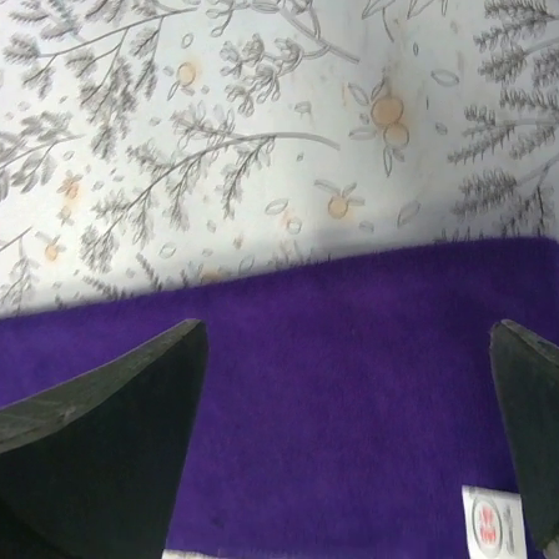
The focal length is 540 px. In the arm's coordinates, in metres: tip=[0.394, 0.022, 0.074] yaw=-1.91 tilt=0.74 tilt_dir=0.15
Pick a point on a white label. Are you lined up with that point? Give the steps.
White label: pixel (490, 505)
Spot straight below the gripper: (415, 274)
Offset right in the image ~ 0.035 m
Offset up in the image ~ -0.090 m
Image right, in the arm's axes = (cos(yaw), sin(yaw)) = (cos(-1.91), sin(-1.91)) = (-0.333, -0.943)
Image up, in the arm's axes = (-sin(yaw), cos(yaw)) = (0.943, -0.333)
Move = offset right * image right + offset up * image up = 0.035 * (-0.333, -0.943) + (-0.090) * (0.943, -0.333) = (-0.097, -0.003) m
New position = tip + move = (0.394, 0.022) + (-0.097, -0.003) = (0.297, 0.019) m
Length of the move = sqrt((-0.097)**2 + (-0.003)**2) = 0.097 m
Lined up (within 0.02 m)? 0.097 >= 0.02, so no
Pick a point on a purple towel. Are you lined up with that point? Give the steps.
Purple towel: pixel (347, 427)
Spot straight below the gripper: (415, 274)
Offset right in the image ~ -0.029 m
Offset up in the image ~ -0.072 m
Image right, in the arm's axes = (cos(yaw), sin(yaw)) = (cos(-1.91), sin(-1.91)) = (-0.333, -0.943)
Image up, in the arm's axes = (-sin(yaw), cos(yaw)) = (0.943, -0.333)
Move = offset right * image right + offset up * image up = -0.029 * (-0.333, -0.943) + (-0.072) * (0.943, -0.333) = (-0.058, 0.051) m
New position = tip + move = (0.394, 0.022) + (-0.058, 0.051) = (0.336, 0.073) m
Length of the move = sqrt((-0.058)**2 + 0.051**2) = 0.077 m
Lined up (within 0.02 m)? 0.077 >= 0.02, so no
